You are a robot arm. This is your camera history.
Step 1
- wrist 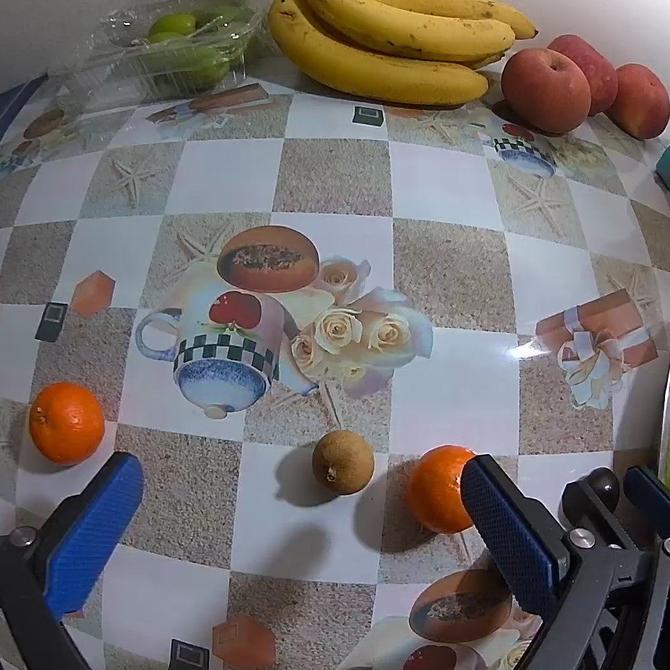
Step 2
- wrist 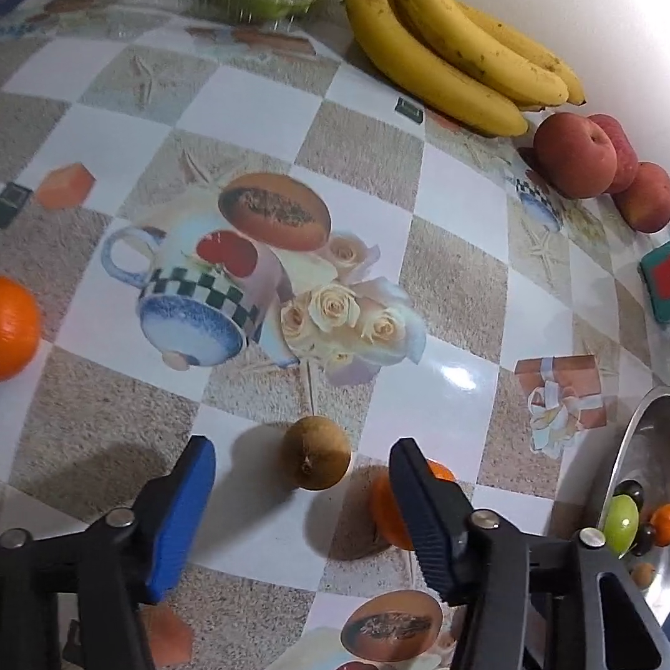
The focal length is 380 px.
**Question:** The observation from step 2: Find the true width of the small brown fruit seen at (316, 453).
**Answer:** 25 millimeters

